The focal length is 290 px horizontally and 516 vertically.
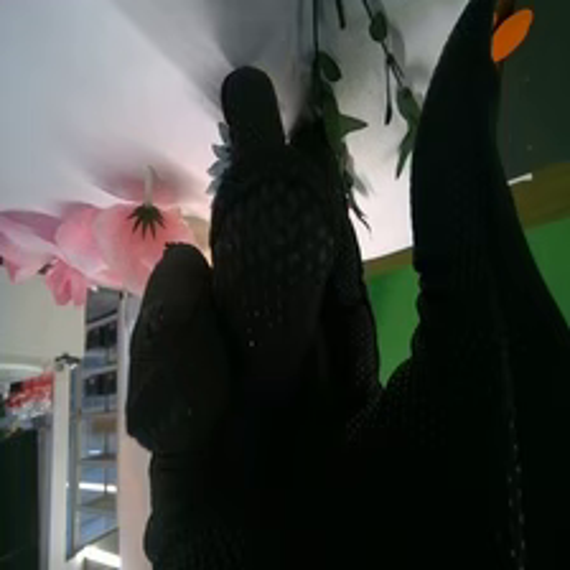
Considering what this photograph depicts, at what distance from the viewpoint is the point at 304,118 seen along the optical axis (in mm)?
133

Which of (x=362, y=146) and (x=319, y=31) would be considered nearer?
(x=319, y=31)

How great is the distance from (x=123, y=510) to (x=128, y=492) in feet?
0.412

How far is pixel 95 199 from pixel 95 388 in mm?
4288

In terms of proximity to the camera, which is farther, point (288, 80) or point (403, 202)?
point (403, 202)

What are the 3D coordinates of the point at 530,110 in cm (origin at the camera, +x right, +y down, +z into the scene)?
(12.8, -5.1, 15.0)

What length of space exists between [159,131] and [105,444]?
422.0 cm

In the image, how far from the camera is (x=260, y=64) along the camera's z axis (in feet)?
0.359

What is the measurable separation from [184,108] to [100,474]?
4.337 metres

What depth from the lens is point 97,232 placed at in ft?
0.497

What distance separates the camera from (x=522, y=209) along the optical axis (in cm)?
25.7

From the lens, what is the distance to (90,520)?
3564mm

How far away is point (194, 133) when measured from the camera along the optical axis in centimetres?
13.5

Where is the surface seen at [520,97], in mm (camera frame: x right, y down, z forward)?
(116, -52, 142)

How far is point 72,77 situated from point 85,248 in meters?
0.091

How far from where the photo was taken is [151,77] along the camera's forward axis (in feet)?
0.358

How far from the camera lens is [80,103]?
0.115m

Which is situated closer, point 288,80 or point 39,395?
point 288,80

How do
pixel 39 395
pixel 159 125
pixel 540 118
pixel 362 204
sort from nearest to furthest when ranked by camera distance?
pixel 159 125 → pixel 540 118 → pixel 362 204 → pixel 39 395

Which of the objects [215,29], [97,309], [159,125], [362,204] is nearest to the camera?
[215,29]

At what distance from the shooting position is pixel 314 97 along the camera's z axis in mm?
126

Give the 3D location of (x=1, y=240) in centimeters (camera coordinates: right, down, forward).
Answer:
(-17.2, -1.5, 17.2)

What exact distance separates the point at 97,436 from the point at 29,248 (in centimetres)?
422.7
